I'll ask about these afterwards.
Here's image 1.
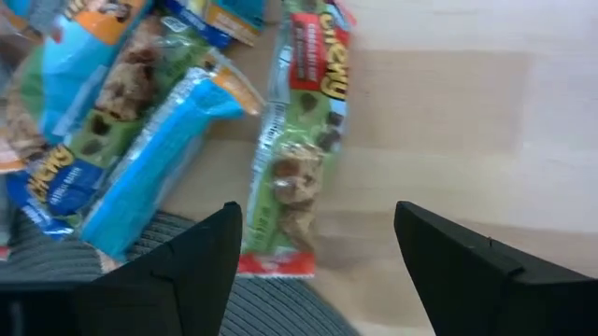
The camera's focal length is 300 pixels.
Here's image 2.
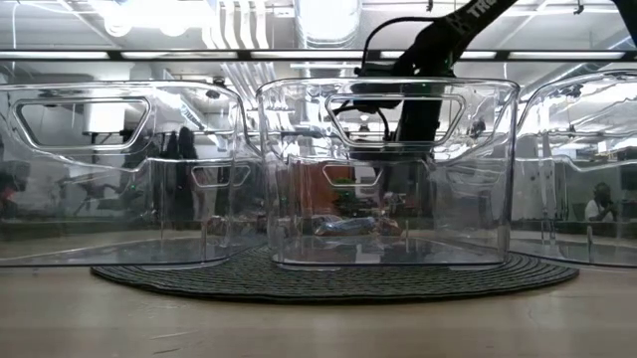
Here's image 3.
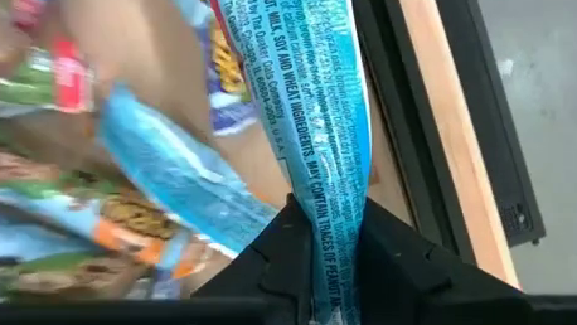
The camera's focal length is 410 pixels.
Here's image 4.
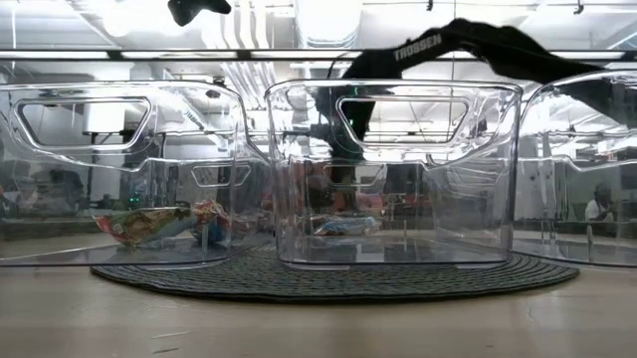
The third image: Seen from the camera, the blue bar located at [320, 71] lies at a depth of 8.3 cm.
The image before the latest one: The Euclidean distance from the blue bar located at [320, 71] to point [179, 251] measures 13.2 cm.
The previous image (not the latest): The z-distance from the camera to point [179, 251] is 18.7 cm.
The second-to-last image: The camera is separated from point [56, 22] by 19.8 cm.
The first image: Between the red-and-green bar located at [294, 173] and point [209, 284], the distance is 6.4 cm.
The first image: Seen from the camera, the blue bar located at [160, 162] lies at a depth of 13.3 cm.
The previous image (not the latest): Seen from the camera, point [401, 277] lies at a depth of 6.8 cm.
